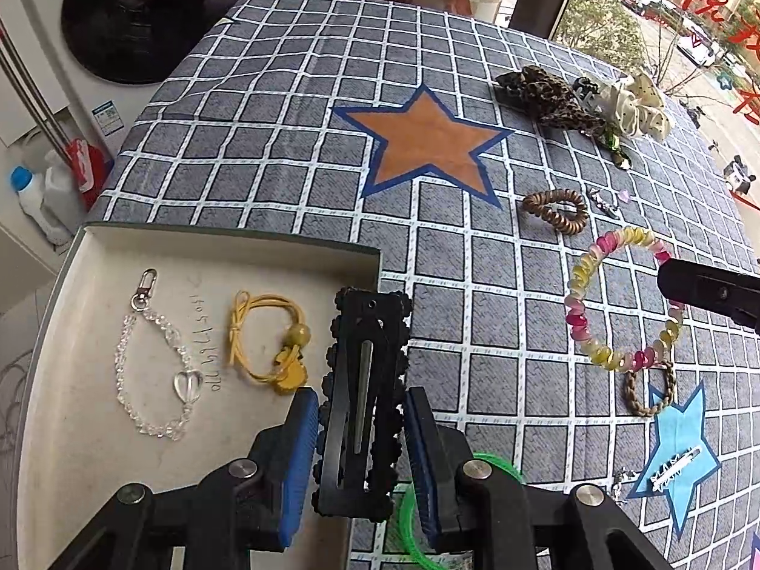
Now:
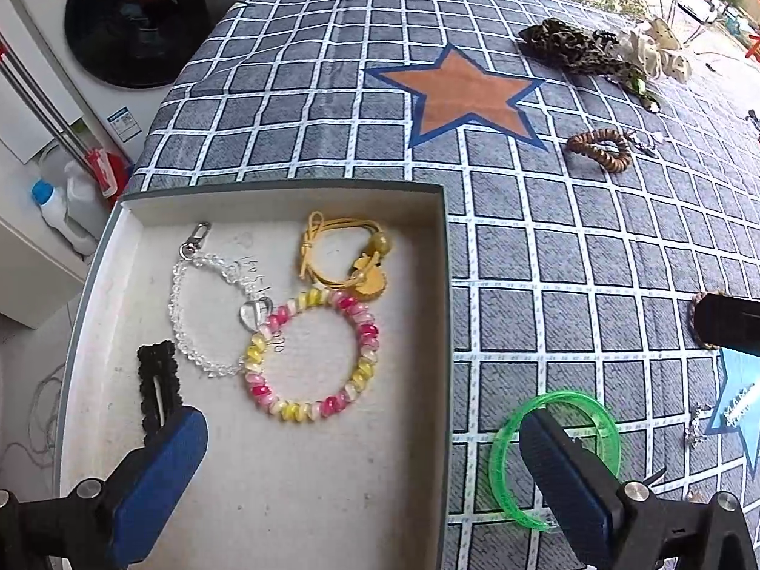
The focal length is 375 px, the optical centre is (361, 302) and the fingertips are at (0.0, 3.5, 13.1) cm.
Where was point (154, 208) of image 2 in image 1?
[115, 235]
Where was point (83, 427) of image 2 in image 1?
[38, 452]
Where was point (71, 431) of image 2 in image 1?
[28, 454]
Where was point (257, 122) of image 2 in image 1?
[220, 154]
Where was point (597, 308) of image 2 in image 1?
[526, 373]
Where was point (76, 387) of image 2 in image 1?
[33, 411]
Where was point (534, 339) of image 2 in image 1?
[456, 400]
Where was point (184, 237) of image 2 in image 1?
[138, 276]
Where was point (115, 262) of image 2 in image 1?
[75, 288]
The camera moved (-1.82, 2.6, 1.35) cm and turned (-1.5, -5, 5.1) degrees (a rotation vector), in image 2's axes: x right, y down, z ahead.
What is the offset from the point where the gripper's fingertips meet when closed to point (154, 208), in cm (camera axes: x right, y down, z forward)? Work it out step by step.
Match in image 1: (115, 235)
Lens distortion: too large to triangulate
Depth ≈ 21.9 cm
Right of the camera ≈ -13.9 cm
Down from the camera ≈ -6.3 cm
Offset = (right, down, depth) − fingertips = (-13.9, -6.3, 21.9) − (0.0, 3.5, 13.1) = (-13.9, -9.8, 8.8) cm
Between the fingers? no
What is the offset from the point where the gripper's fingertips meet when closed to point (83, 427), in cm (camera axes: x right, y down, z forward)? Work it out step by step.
Match in image 1: (38, 452)
Lens distortion: too large to triangulate
Depth ≈ 17.6 cm
Right of the camera ≈ -17.3 cm
Down from the camera ≈ 7.8 cm
Offset = (right, down, depth) − fingertips = (-17.3, 7.8, 17.6) − (0.0, 3.5, 13.1) = (-17.3, 4.3, 4.5) cm
Between the fingers? no
